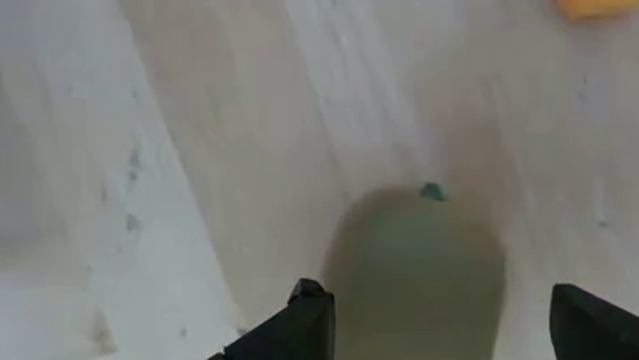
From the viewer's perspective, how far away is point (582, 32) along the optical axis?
0.414ft

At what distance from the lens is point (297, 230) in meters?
0.155

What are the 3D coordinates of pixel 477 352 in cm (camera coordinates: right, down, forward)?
(4.2, 4.6, 13.2)

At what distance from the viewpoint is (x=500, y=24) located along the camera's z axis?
13.2 cm

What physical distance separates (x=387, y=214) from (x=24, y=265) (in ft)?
0.404

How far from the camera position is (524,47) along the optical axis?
0.429 ft

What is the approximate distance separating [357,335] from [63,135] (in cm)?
10.9

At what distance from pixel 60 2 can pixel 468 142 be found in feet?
0.408

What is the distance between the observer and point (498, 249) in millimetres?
139

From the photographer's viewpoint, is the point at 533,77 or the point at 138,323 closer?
the point at 533,77

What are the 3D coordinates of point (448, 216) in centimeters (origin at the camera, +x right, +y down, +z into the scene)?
(3.5, 1.0, 13.6)

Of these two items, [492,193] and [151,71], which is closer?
[492,193]

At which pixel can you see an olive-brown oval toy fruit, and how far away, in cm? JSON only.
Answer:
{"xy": [413, 319], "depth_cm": 12.8}

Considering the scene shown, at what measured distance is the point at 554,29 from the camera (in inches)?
5.04

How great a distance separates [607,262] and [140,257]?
0.456ft

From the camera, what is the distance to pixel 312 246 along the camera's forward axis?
15.4cm

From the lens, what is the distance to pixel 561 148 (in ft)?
0.430

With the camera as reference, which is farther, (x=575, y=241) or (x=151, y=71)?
(x=151, y=71)
